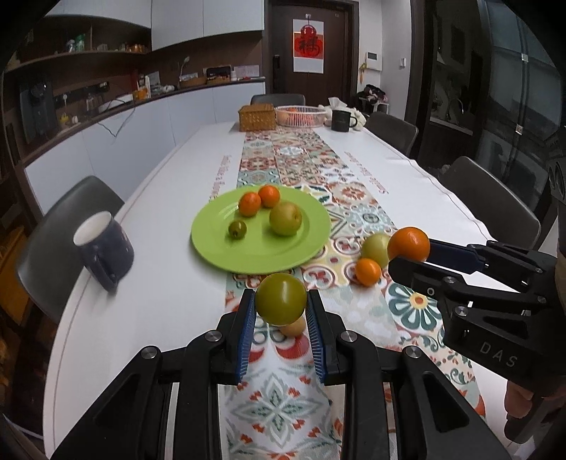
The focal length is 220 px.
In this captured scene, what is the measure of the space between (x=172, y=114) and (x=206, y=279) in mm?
1994

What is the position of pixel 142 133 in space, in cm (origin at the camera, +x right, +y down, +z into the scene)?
(-95.8, -74.0, 114.7)

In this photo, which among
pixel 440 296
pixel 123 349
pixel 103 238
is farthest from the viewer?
pixel 103 238

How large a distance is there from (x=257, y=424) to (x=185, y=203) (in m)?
0.415

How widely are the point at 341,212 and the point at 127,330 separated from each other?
396 mm

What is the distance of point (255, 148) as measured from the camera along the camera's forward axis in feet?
2.220

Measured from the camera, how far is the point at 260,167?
54.3cm

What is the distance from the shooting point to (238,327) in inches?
3.19

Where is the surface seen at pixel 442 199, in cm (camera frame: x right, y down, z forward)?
(42.5, -10.8, 44.9)

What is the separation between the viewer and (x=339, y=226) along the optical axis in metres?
0.360

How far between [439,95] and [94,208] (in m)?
3.222

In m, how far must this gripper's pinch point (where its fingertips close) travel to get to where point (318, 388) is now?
0.125

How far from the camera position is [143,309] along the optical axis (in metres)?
0.239

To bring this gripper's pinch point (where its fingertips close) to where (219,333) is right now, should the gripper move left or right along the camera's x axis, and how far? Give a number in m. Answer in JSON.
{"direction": "left", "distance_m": 0.023}

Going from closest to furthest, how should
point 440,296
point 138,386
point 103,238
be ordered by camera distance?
point 138,386 < point 440,296 < point 103,238

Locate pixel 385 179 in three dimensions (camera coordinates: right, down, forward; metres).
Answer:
(0.272, -0.159, 0.505)

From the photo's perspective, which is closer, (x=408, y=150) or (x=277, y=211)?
(x=277, y=211)

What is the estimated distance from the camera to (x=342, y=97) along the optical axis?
79.57 inches

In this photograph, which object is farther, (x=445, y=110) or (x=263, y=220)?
(x=445, y=110)

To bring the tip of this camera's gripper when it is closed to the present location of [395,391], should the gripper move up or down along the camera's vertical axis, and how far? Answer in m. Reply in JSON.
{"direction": "down", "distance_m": 0.019}

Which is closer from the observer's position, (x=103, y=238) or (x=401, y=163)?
(x=103, y=238)

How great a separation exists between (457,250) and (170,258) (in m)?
0.356

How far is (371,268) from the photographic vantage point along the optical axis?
0.830 feet

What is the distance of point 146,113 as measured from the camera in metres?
1.153

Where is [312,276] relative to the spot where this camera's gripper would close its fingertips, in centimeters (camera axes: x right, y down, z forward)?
(4.2, 1.3, 15.2)

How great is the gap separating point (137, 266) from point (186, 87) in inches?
79.58

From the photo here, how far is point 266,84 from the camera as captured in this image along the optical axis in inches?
69.43
